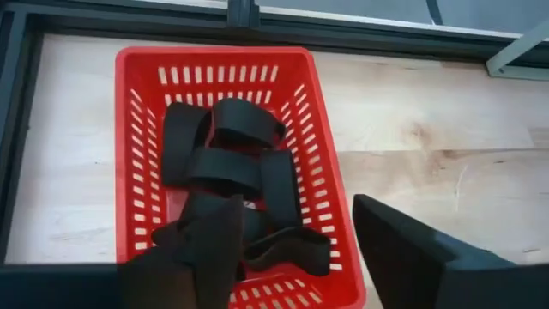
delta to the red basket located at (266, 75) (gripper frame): left by 0.7 in, up by 1.7 in and forward by 3.9 in
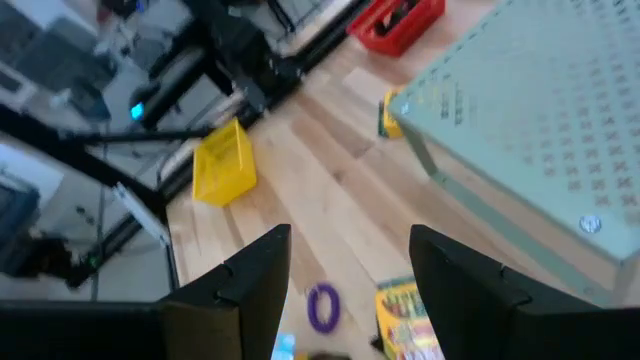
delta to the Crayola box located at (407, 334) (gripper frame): right by 2.7 in, down by 7.0 in and forward by 5.2 in
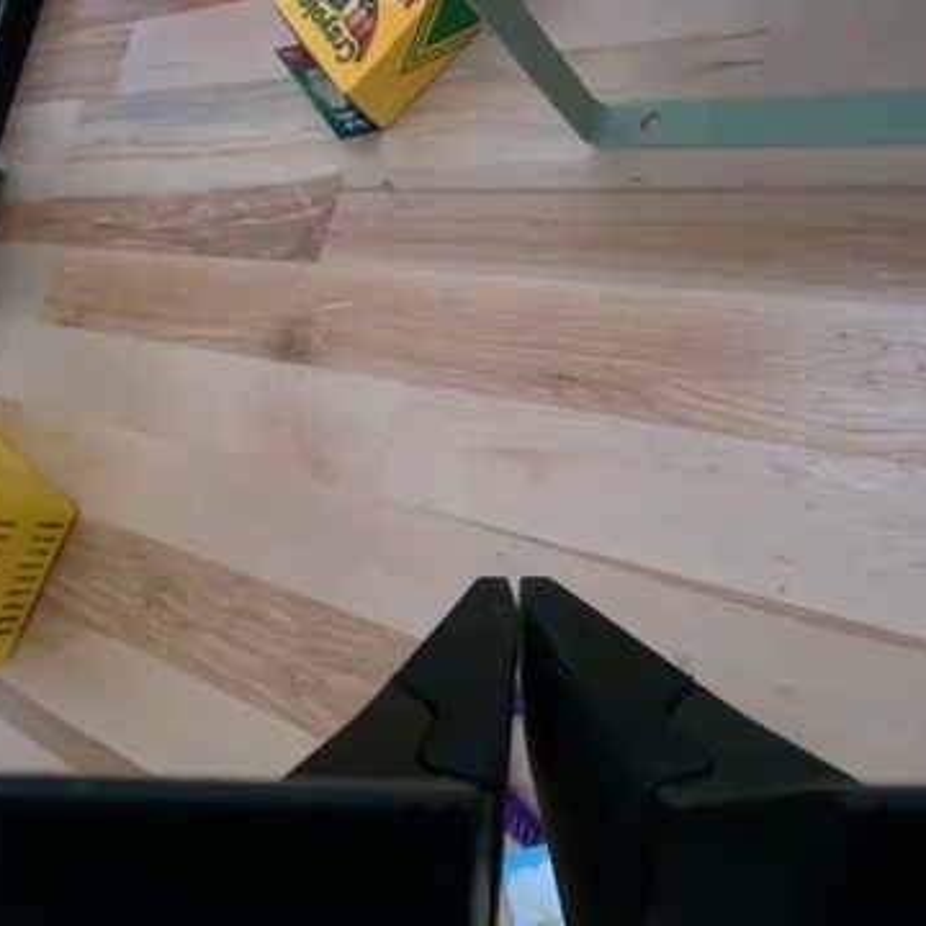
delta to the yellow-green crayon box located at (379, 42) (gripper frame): left by 1.3 in, up by 3.8 in and forward by 10.2 in
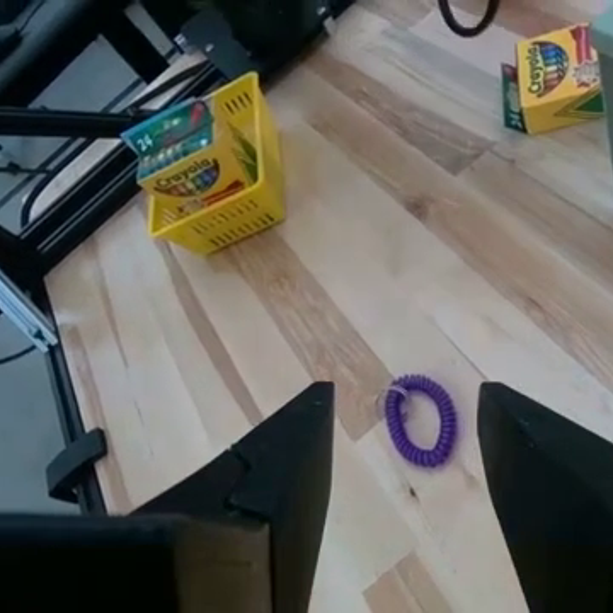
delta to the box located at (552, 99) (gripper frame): right by 4.9 in, up by 2.3 in and forward by 12.2 in
